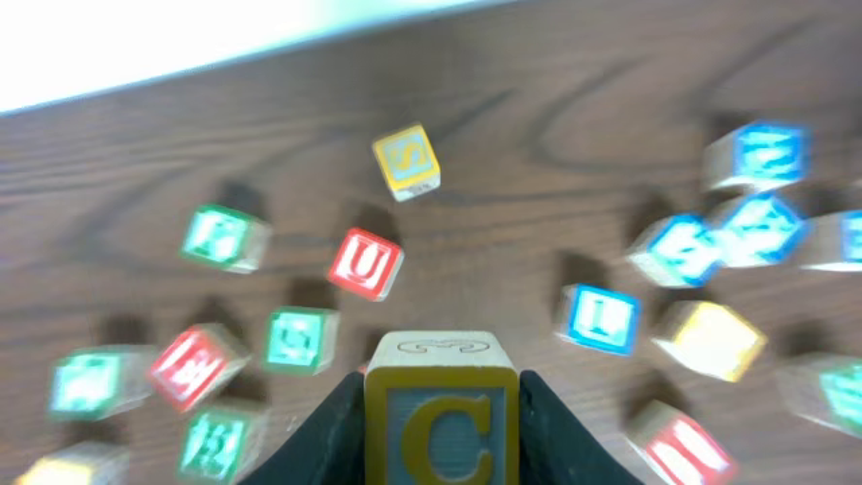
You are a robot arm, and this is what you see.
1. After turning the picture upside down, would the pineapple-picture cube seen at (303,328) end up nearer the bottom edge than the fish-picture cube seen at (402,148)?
no
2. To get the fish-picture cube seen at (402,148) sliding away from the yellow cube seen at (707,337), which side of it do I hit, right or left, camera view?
right
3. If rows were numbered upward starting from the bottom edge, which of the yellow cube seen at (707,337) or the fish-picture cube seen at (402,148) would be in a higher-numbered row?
the fish-picture cube
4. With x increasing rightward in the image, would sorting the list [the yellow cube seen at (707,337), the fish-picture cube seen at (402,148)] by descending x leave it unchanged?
yes
